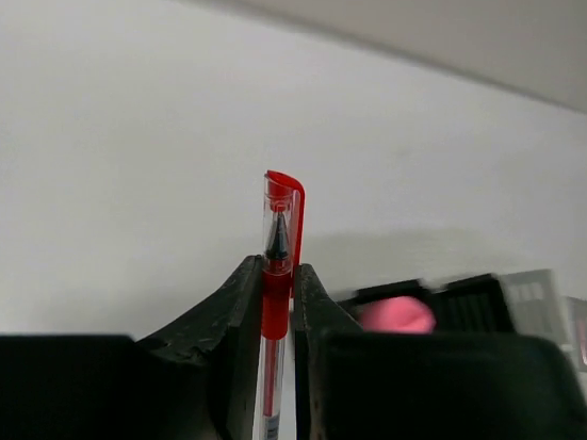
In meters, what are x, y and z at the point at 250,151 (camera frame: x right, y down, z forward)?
(-0.042, -0.068, 0.419)

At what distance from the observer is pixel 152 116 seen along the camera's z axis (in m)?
0.381

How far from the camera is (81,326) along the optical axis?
307mm

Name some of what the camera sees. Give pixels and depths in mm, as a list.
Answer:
- red pen (281, 216): 133 mm

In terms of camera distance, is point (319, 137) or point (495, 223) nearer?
point (319, 137)

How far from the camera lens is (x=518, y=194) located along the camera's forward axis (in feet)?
2.016

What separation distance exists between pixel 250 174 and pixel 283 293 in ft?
0.923

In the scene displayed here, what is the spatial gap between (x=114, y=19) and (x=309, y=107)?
8.32 inches

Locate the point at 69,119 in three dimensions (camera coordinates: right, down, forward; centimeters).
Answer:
(-18.6, -8.3, 34.6)

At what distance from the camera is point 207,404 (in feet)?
0.199

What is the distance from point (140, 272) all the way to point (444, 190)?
38.6cm

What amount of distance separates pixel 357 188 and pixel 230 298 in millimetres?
380

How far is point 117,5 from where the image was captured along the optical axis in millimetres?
396

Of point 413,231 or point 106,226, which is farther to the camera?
point 413,231

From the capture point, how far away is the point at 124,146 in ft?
1.184

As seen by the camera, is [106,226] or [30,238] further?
[106,226]

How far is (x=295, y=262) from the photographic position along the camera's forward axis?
0.147 m

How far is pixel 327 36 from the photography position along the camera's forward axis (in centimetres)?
51.4
